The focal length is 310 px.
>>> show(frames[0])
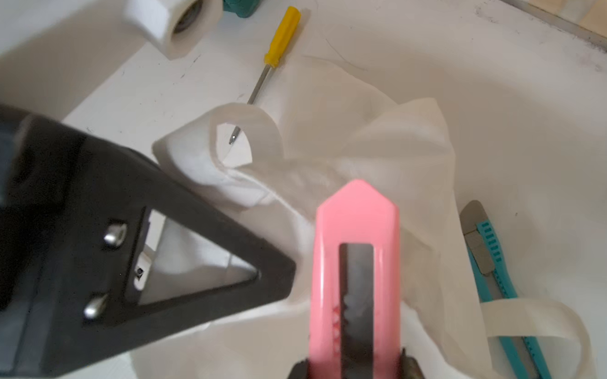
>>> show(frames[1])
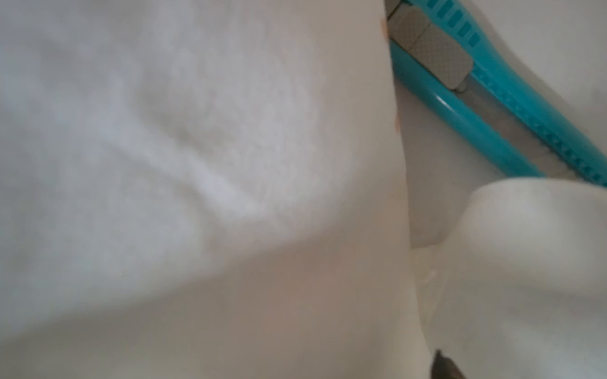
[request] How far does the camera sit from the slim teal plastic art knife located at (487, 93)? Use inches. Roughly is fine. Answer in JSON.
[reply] {"estimate_in": 4}
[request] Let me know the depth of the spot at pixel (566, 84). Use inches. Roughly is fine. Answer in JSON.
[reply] {"estimate_in": 4}
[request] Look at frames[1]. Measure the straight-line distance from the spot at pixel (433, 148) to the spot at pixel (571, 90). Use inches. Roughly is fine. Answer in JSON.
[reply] {"estimate_in": 2}
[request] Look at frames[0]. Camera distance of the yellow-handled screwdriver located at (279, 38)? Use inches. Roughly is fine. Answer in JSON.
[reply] {"estimate_in": 15}
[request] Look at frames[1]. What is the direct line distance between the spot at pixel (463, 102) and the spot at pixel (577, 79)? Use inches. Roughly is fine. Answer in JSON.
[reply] {"estimate_in": 2}
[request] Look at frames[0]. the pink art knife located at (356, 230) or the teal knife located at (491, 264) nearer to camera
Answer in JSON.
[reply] {"estimate": "pink art knife"}
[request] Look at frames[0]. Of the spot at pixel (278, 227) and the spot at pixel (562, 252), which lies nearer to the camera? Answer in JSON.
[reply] {"estimate": "spot at pixel (278, 227)"}
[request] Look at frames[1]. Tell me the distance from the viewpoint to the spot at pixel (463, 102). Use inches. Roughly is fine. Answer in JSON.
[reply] {"estimate_in": 4}
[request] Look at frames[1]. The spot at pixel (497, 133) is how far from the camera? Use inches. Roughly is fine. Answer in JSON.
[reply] {"estimate_in": 4}
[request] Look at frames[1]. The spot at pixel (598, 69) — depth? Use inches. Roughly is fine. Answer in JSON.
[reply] {"estimate_in": 4}
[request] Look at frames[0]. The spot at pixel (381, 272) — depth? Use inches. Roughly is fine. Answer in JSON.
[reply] {"estimate_in": 3}
